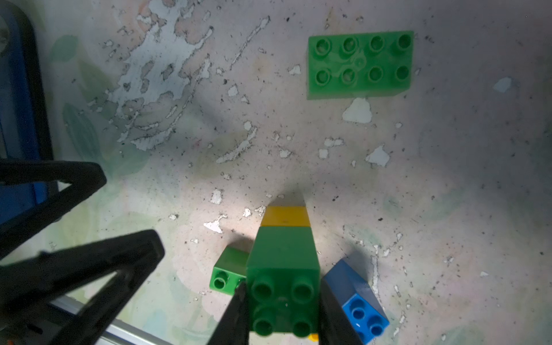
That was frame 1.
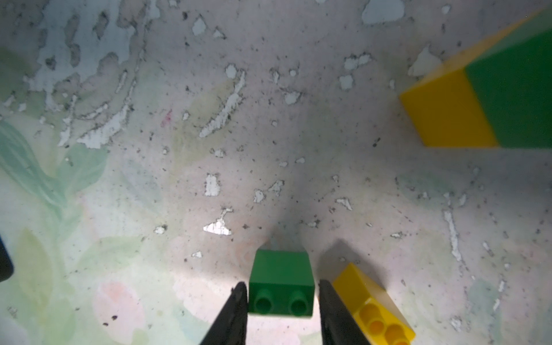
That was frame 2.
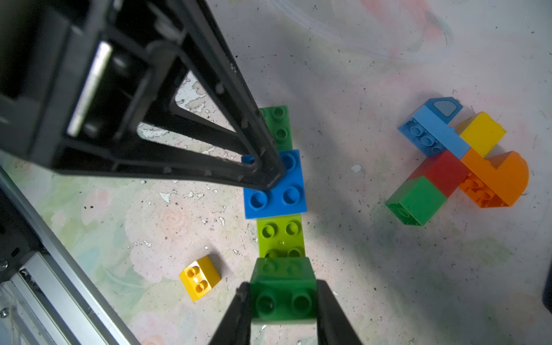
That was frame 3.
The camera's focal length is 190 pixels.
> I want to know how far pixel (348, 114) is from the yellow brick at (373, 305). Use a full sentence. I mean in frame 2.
Measured in 3D, the distance from pixel (348, 114) to the yellow brick at (373, 305) is 9.1 centimeters.
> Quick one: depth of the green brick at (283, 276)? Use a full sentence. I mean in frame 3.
Looking through the camera, the green brick at (283, 276) is about 9.1 centimeters away.
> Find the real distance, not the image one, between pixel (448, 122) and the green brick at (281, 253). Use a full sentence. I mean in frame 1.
The green brick at (281, 253) lies at a distance from pixel (448, 122) of about 15.2 centimeters.
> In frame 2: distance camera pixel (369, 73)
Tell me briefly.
The camera depth at pixel (369, 73) is 10.4 centimeters.
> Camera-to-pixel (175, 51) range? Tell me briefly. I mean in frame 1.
In camera coordinates, pixel (175, 51) has a depth of 14.6 centimeters.
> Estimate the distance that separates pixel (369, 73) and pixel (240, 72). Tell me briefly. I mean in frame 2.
Between pixel (369, 73) and pixel (240, 72), the distance is 6.9 centimeters.
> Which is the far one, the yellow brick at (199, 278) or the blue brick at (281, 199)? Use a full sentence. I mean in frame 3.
Of the yellow brick at (199, 278) and the blue brick at (281, 199), the one with the larger depth is the yellow brick.
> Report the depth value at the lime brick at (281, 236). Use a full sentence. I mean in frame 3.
The distance between the lens and the lime brick at (281, 236) is 11.8 centimeters.
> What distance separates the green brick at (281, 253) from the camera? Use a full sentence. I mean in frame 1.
Measured from the camera, the green brick at (281, 253) is 8.8 centimeters away.
